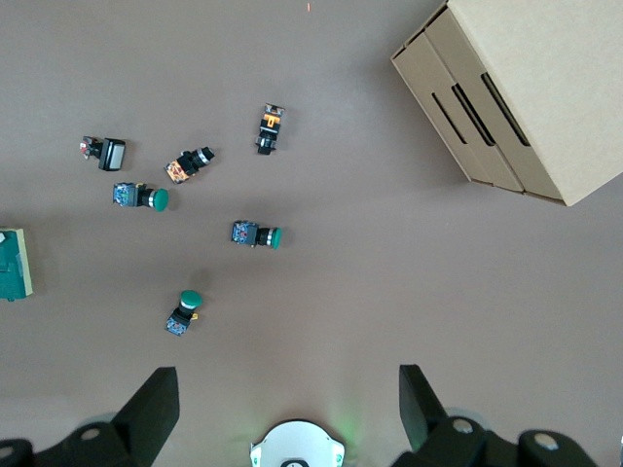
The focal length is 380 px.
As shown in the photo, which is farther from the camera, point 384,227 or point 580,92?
point 384,227

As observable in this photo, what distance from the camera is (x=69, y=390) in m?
0.724

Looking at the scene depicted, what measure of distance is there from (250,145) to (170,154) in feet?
0.436

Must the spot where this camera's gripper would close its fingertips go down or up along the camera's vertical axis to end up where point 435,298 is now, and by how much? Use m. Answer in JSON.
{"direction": "down", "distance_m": 0.056}

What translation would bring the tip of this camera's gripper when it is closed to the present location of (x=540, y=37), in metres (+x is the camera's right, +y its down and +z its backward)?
(0.225, -0.246, -0.188)

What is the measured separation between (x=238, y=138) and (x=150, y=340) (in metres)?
0.408

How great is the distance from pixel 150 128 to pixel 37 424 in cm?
63.1

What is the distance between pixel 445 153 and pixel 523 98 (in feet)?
0.861

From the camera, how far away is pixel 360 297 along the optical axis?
0.688 metres

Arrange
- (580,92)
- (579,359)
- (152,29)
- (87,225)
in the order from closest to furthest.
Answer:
(580,92) → (152,29) → (87,225) → (579,359)

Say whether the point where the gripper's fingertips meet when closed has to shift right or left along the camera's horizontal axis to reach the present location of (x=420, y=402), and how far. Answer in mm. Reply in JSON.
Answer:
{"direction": "right", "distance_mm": 45}

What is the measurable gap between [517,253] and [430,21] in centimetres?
44.6

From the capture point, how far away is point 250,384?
72.8 cm

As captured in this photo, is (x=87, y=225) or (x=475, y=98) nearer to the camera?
(x=475, y=98)

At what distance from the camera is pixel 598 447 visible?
2.555 ft

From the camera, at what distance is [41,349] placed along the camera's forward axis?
2.301 feet

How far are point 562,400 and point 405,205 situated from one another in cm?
52.4

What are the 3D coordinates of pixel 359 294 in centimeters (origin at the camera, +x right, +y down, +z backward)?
(8.3, 10.8, -68.6)

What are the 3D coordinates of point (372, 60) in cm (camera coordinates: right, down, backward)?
(9.2, -27.4, -58.9)

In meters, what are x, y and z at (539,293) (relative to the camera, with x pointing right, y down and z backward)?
(0.419, 0.108, -0.693)

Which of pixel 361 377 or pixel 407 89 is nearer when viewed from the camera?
pixel 407 89

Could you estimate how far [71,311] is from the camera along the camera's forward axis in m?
0.684

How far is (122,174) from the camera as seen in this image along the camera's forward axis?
2.053 feet

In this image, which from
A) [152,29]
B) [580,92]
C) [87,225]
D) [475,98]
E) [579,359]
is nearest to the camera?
[580,92]

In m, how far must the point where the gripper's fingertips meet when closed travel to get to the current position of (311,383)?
0.612

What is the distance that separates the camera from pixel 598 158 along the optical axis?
37.9cm

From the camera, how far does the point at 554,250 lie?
2.206 ft
